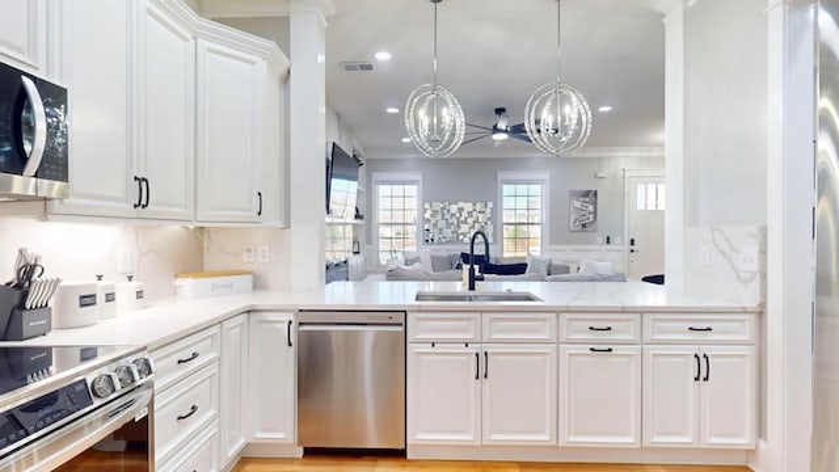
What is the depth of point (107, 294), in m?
2.035
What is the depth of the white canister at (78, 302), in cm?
182.8
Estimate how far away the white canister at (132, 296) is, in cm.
223.0
